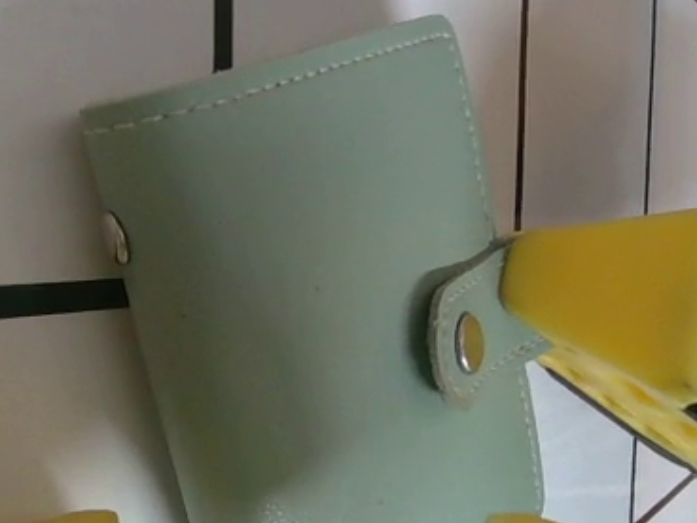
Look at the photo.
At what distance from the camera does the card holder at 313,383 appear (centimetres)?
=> 10.4 centimetres or so.
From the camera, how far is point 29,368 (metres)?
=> Estimated at 0.089 metres.
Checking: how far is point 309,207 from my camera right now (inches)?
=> Somewhere near 4.1 inches.
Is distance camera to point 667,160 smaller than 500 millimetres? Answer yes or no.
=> yes
